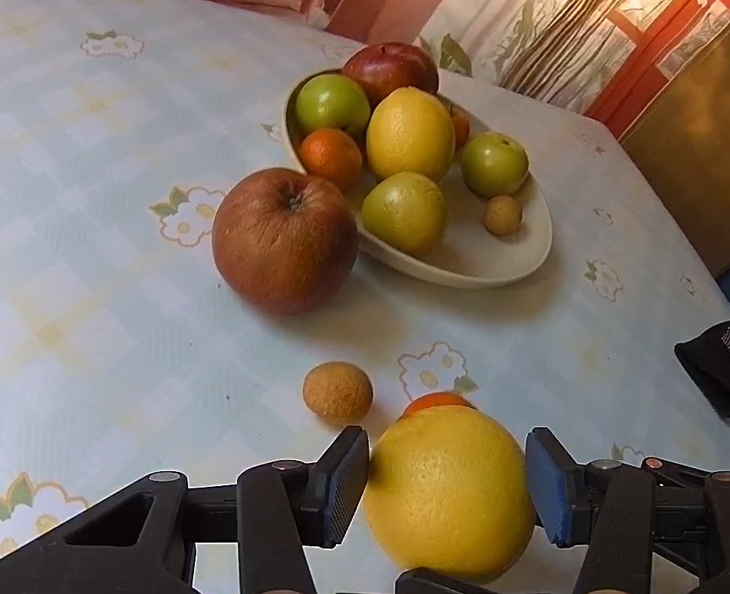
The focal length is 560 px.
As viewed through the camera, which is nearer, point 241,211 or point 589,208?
point 241,211

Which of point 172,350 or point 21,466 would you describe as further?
point 172,350

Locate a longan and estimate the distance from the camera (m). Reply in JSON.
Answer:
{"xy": [338, 394], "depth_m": 0.221}

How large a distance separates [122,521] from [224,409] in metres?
0.135

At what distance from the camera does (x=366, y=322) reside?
10.94 inches

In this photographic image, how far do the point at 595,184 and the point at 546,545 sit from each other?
387 mm

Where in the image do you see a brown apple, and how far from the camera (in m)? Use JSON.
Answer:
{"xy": [285, 241], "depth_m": 0.220}

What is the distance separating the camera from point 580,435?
0.965 ft

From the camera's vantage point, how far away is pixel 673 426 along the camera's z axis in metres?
0.338

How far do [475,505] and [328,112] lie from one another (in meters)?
0.247

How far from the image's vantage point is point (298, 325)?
0.845 ft

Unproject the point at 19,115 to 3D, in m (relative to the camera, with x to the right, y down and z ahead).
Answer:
(-0.194, -0.099, 0.252)

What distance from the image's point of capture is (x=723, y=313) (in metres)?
0.492

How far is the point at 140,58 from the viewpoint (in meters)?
0.324

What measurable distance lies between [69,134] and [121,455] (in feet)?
0.579

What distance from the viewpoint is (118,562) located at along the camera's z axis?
0.065m

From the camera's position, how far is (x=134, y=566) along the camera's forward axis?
0.214ft

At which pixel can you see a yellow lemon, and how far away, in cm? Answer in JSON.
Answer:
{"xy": [450, 494], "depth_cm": 13.2}

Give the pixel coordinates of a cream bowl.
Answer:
[493, 267]

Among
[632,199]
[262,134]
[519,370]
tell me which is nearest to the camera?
[519,370]

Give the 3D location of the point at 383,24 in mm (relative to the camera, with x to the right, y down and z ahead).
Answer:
(13, -314, 589)
